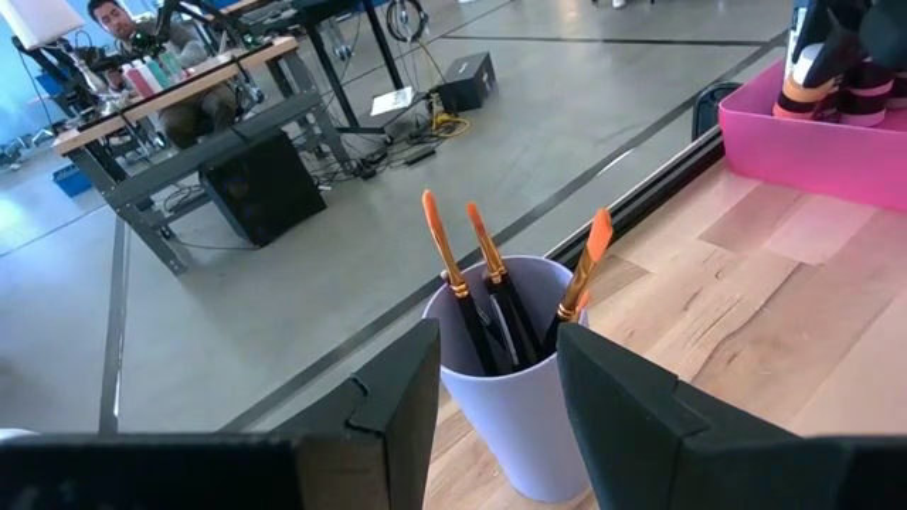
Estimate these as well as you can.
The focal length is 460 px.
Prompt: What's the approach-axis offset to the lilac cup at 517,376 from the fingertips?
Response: 6.0 centimetres

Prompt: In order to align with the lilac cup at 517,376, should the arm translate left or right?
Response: right

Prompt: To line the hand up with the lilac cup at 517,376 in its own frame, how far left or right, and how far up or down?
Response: 1.4 centimetres to the right / 5.1 centimetres down

